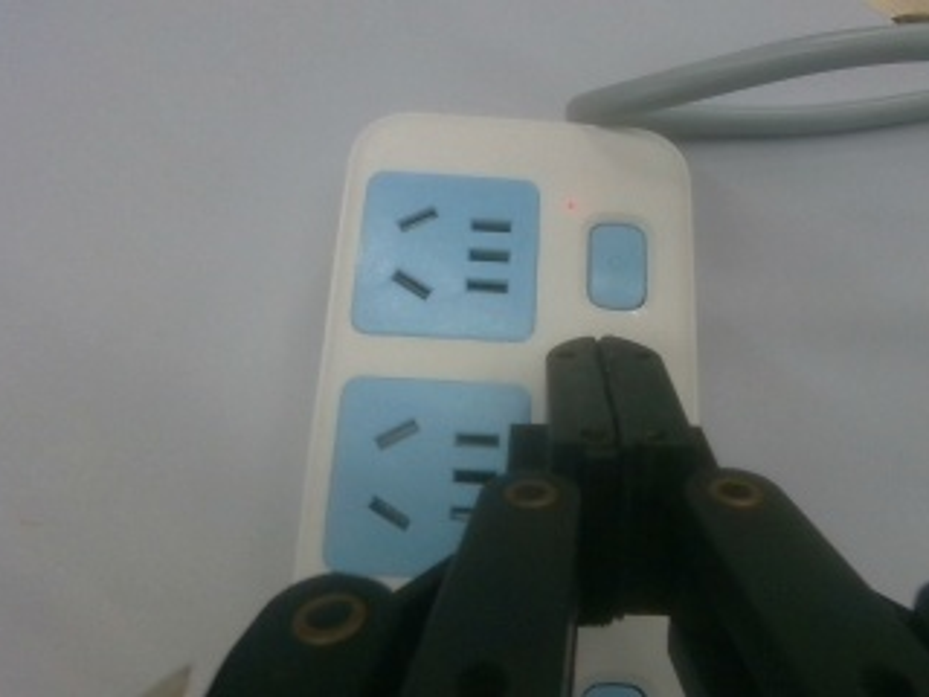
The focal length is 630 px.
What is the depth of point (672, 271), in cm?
12.5
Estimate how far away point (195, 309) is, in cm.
14.6
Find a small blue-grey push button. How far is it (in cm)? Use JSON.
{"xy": [616, 262], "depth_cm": 12.5}
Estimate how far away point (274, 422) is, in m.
0.140
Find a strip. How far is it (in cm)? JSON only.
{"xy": [509, 291], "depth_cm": 12.1}
